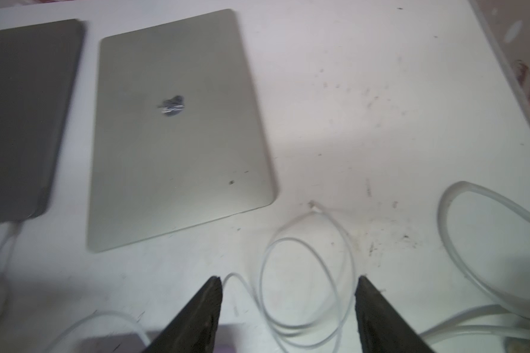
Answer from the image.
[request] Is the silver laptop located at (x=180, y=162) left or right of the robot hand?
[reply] left
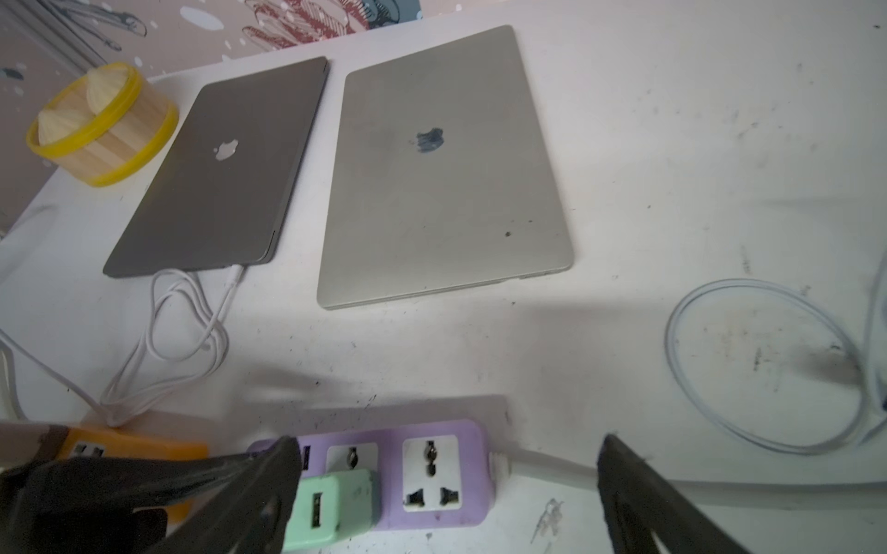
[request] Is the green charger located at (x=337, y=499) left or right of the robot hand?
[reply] left
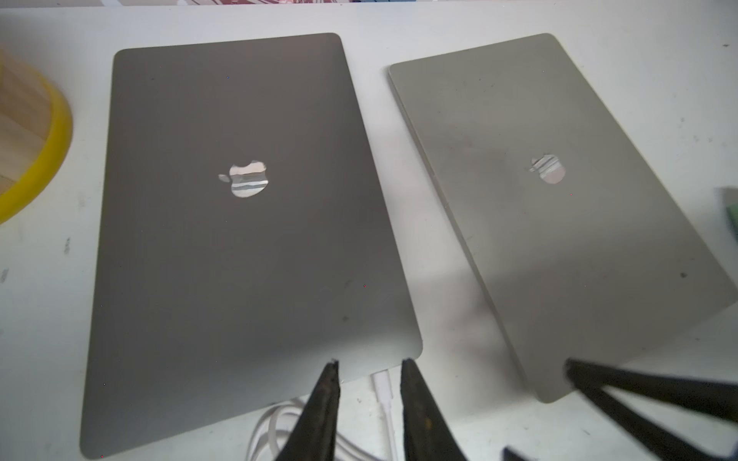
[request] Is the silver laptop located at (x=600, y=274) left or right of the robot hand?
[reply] right
